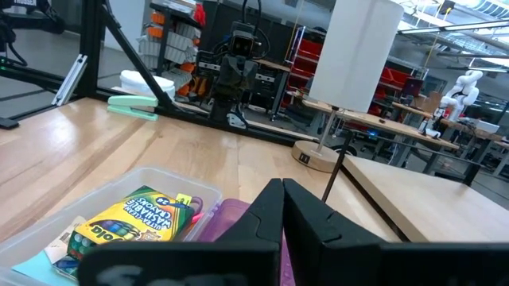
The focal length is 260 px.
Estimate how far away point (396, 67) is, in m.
4.635
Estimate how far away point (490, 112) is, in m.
3.793
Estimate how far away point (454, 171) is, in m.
3.254
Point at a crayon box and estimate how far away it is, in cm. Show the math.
Position in the image: (149, 217)
Edges: (74, 230), (189, 206)
Size in pixels = √((189 − 74)² + (230 − 206)²) = 117 px
True size ≈ 11.5 cm
Distance = focal length × true size / size in pixels = 260 × 11.5 / 117 = 25.6 cm
